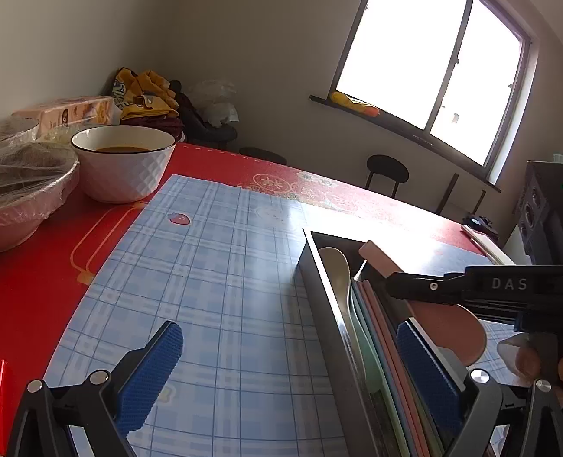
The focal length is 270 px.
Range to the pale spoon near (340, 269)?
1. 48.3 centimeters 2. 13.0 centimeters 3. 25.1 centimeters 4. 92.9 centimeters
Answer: 3
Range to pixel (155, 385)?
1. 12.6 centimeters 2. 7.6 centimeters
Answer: 2
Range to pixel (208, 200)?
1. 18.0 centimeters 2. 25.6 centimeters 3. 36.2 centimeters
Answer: 3
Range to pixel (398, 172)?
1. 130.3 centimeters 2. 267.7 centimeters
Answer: 1
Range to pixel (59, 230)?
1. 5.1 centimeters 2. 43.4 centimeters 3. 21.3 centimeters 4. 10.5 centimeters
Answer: 3
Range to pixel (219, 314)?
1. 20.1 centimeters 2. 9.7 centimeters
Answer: 1
